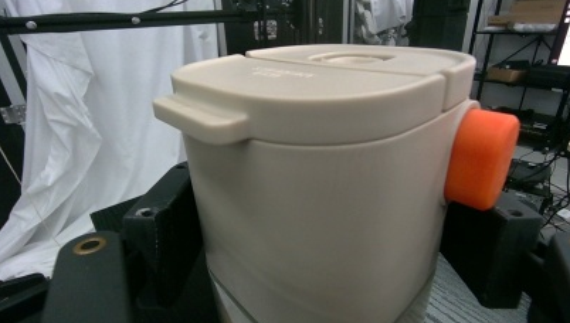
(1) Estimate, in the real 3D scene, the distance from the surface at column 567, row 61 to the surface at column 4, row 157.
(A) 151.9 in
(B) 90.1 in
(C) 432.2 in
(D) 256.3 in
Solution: (B) 90.1 in
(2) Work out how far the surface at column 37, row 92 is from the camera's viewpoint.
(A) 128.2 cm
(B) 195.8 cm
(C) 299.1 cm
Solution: (A) 128.2 cm
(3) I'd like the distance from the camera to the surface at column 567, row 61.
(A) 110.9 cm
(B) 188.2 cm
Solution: (A) 110.9 cm
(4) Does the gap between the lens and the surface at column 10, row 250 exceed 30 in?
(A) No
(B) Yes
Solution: (B) Yes
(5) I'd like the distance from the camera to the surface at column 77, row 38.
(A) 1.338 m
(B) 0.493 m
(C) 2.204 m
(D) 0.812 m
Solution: (A) 1.338 m
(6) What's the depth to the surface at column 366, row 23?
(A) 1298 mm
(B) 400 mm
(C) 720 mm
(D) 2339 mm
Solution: (D) 2339 mm
